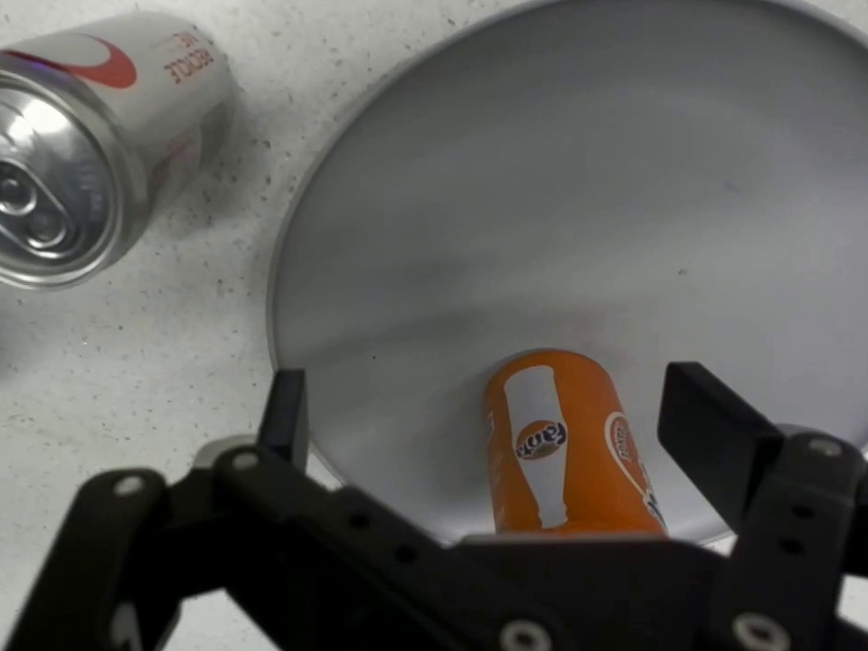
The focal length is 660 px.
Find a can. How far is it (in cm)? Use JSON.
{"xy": [59, 134], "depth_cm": 14.8}
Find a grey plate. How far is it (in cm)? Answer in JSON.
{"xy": [626, 188], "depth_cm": 24.6}
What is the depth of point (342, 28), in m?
0.228
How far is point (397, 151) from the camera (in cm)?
24.2
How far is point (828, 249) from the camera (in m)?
0.250
